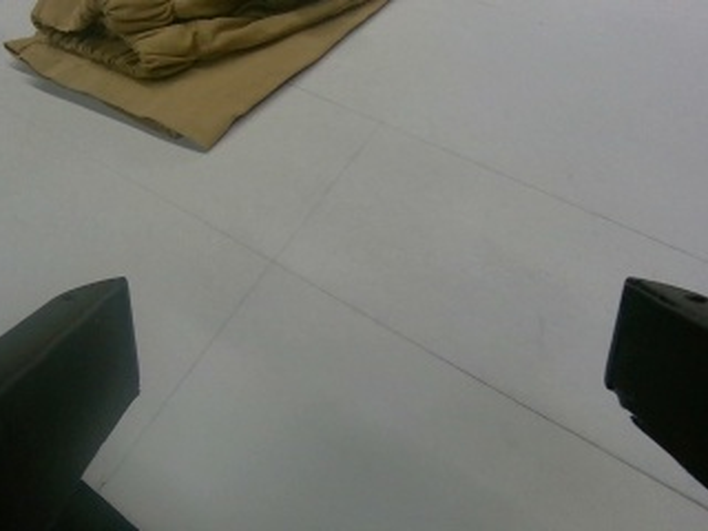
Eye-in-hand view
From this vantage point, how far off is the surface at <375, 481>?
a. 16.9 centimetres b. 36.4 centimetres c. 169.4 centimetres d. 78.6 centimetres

a

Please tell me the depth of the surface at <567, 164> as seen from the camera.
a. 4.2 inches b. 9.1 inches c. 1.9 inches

b

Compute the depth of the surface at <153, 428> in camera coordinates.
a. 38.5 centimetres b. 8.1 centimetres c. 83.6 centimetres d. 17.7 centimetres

d

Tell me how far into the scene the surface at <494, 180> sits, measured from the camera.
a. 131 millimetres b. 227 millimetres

b

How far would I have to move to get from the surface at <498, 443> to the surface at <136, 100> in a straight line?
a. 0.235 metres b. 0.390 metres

a

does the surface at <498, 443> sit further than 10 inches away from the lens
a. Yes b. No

b

